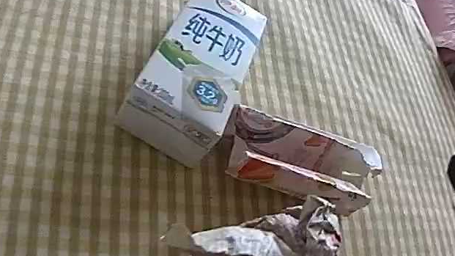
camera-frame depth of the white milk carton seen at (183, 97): 0.23 meters.
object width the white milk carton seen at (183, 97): 0.05 meters.
